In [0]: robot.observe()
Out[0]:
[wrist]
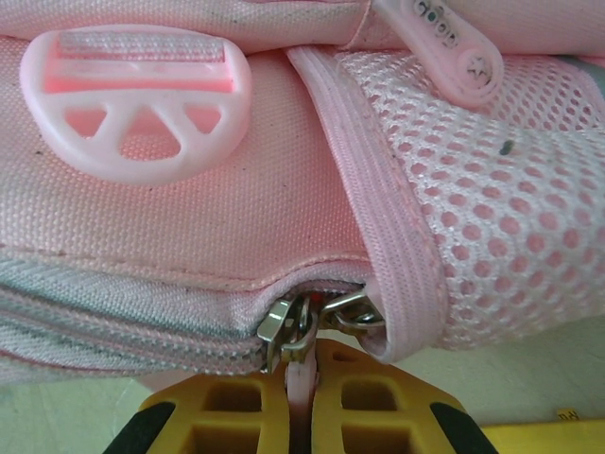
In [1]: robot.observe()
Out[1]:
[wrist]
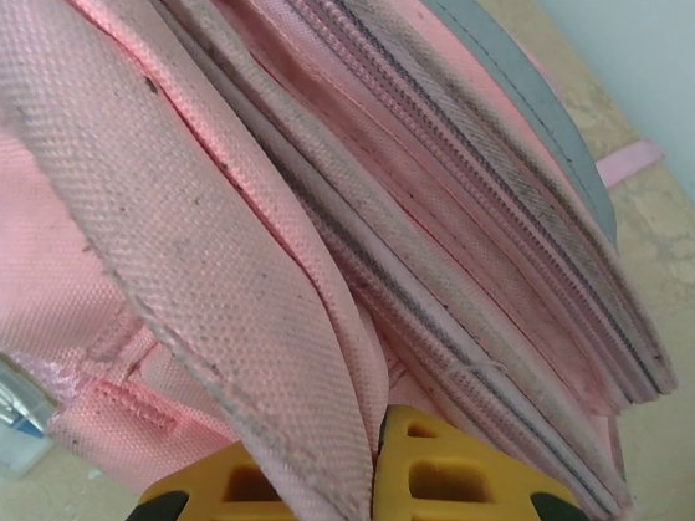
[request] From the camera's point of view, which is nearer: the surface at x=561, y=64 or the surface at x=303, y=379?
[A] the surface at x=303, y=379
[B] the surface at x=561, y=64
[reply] [A]
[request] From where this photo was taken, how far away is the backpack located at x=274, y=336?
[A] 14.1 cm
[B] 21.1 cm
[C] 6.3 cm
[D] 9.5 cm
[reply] [C]
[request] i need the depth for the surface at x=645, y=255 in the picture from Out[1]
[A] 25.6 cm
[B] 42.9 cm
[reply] [B]
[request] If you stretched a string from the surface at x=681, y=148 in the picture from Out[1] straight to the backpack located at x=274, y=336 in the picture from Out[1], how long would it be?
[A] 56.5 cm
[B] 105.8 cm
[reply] [A]
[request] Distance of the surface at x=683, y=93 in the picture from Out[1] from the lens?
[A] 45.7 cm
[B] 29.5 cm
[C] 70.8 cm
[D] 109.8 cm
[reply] [A]
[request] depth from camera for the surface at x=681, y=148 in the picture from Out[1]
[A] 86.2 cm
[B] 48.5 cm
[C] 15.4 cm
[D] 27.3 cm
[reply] [B]
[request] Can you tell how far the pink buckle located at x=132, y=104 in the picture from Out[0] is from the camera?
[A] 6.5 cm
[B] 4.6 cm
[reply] [A]
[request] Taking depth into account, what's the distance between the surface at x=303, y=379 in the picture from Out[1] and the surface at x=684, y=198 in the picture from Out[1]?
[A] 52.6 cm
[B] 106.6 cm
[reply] [A]
